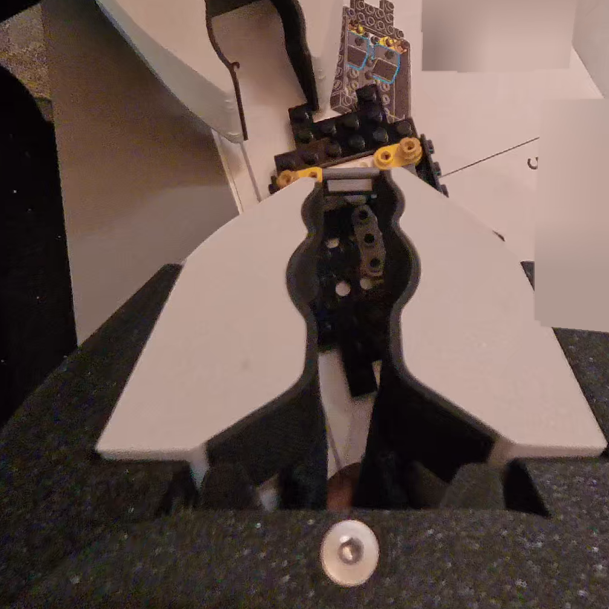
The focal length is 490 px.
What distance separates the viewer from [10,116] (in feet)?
0.685

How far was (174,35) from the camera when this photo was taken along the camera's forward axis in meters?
0.129

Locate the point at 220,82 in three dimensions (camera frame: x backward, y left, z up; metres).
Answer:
(-0.138, 0.024, 0.066)

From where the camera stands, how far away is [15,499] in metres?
0.068

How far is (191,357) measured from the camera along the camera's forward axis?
8.1 cm

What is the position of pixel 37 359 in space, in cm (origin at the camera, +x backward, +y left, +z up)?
(-18.2, 8.8, -1.6)

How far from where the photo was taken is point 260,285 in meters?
0.091

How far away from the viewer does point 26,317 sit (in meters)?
0.185

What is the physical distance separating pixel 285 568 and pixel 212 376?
3.0 cm

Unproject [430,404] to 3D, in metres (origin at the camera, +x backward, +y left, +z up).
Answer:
(-0.070, -0.018, -0.013)

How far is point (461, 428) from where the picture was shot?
6.8 cm

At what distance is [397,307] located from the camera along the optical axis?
0.085 m

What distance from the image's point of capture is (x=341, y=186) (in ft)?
0.458
